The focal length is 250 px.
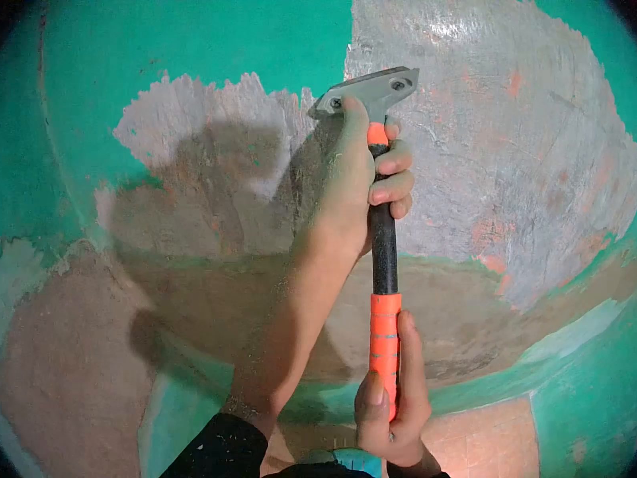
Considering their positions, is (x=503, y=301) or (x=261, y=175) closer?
(x=261, y=175)

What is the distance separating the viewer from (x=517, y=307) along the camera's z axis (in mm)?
427

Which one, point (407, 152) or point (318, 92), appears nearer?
point (407, 152)

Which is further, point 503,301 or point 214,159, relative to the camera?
point 503,301

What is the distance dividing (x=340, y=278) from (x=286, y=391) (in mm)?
158

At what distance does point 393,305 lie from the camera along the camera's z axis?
171 millimetres

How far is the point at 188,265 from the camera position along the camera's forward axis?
40.2 cm

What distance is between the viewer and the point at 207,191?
0.304m

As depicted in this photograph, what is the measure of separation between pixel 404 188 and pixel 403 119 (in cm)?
10.5

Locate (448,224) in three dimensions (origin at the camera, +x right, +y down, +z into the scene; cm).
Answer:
(18.2, -2.2, 31.1)

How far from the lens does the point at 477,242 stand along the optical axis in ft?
1.062

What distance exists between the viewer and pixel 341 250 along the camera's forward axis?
0.193 m

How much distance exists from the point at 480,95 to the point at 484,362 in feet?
2.765

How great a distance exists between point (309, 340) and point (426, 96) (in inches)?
11.12

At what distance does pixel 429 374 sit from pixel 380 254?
0.730m

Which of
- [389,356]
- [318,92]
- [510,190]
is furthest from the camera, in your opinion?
[510,190]

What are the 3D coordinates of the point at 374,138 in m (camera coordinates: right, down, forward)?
(0.045, -0.082, 0.184)

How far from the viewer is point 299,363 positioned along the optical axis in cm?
23.9

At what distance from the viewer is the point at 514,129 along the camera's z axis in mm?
207

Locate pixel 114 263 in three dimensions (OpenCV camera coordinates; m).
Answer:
(-0.461, 0.049, 0.409)

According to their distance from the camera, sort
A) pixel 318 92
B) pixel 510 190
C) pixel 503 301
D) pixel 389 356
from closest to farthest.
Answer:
1. pixel 389 356
2. pixel 318 92
3. pixel 510 190
4. pixel 503 301

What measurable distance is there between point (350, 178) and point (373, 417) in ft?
0.583

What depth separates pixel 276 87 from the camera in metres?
0.218
